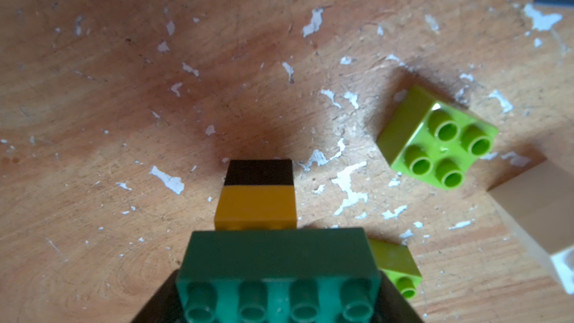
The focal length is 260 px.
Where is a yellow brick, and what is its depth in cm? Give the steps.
Pixel: (256, 210)
Edge pixels: (217, 207), (295, 207)
Size in the image = 295 - 217 = 78 px
Physical size ~ 3.2 cm
Distance from the camera = focal length * physical size / size in the image = 260 * 3.2 / 78 = 10.7 cm
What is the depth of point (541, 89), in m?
0.117
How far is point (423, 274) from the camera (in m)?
0.173
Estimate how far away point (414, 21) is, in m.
0.104
